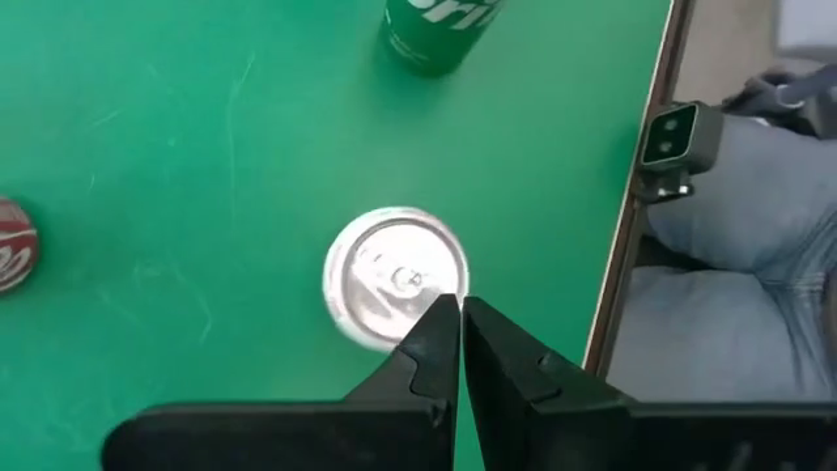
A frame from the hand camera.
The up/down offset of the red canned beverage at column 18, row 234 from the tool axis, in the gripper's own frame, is 0.021 meters down.
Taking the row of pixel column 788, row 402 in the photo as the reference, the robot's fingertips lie above it.
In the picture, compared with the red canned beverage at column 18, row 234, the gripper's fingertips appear lower.
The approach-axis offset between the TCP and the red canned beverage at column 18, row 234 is 0.120 meters.
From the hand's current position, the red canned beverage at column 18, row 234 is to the left.
